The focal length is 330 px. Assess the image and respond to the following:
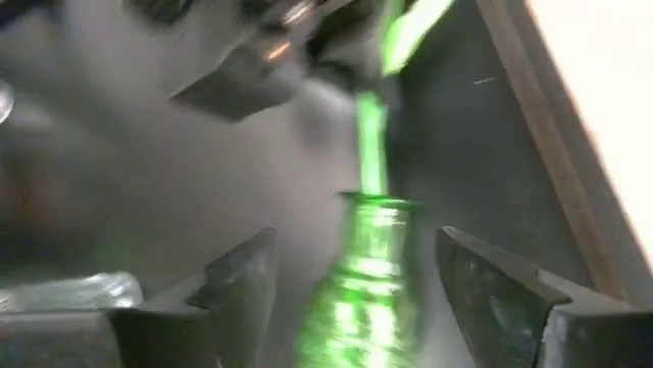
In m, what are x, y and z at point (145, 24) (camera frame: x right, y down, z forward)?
(-0.208, -0.179, 0.366)

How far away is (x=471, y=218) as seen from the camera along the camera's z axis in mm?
227

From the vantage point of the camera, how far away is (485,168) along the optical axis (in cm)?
22.9

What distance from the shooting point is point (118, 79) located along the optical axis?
36.7 centimetres

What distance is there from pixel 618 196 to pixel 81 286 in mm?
461

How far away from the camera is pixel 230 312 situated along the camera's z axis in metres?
0.064

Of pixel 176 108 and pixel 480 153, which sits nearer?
pixel 480 153

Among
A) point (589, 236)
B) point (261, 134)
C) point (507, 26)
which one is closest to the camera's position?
point (589, 236)

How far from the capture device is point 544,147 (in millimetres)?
217

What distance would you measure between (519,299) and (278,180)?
23.2 centimetres

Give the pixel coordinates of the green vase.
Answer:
(367, 307)

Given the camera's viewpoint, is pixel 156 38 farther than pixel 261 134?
Yes

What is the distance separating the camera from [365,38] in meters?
0.166

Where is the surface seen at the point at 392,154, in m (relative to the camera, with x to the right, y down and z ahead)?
(0.046, -0.023, 0.252)

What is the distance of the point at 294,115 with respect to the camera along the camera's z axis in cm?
28.5

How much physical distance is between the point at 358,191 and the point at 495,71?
131mm

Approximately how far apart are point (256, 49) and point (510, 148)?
19.0 centimetres

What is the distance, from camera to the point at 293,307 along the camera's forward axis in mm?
260
